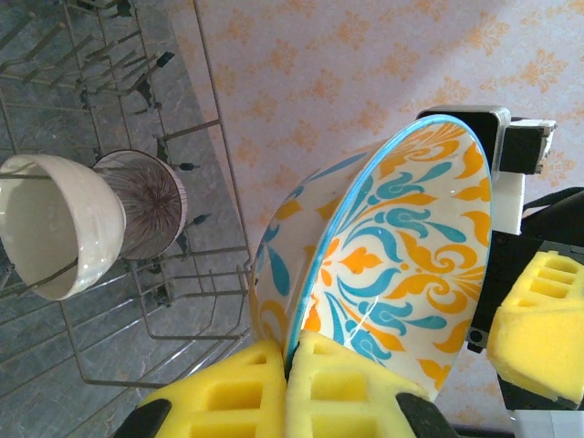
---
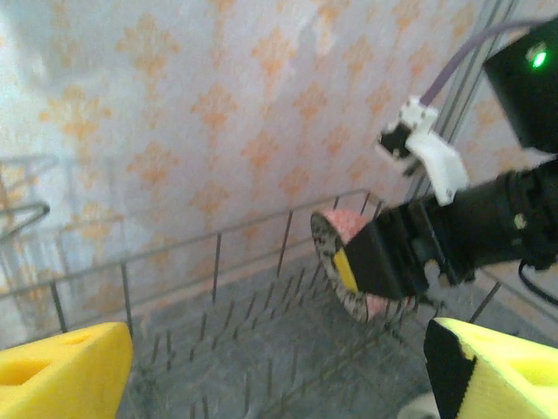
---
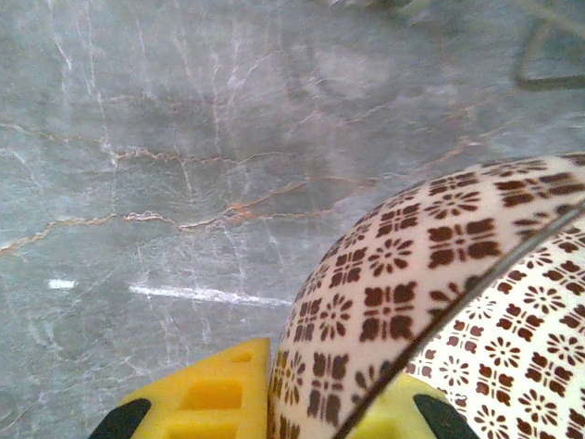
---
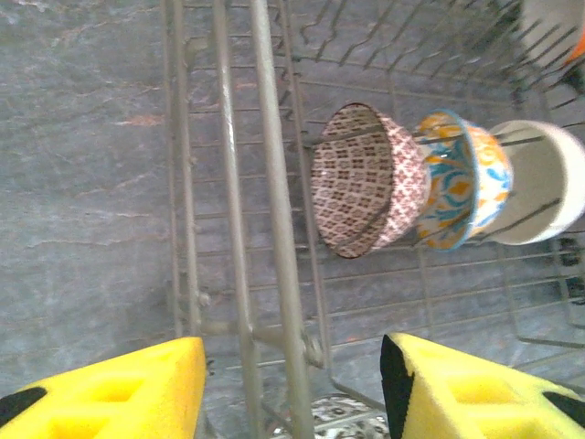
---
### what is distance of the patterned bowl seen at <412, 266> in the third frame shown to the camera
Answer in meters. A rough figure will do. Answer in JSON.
{"value_m": 0.05}

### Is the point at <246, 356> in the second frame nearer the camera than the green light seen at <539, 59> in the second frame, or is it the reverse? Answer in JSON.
{"value": "green light seen at <539, 59> in the second frame"}

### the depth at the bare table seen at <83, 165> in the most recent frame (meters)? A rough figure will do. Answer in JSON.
{"value_m": 0.29}

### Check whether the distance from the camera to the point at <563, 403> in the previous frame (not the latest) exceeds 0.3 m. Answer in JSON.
{"value": false}

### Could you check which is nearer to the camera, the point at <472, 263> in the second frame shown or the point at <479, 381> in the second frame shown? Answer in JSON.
{"value": "point at <479, 381> in the second frame shown"}

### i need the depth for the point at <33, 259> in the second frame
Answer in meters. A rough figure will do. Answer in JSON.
{"value_m": 0.37}

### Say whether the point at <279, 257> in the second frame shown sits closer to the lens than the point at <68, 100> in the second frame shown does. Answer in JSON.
{"value": false}

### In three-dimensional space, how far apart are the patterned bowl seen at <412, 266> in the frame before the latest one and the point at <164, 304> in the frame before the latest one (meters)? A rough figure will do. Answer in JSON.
{"value_m": 0.15}

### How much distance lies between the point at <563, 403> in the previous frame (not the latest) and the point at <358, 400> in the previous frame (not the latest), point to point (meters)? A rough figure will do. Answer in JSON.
{"value_m": 0.11}

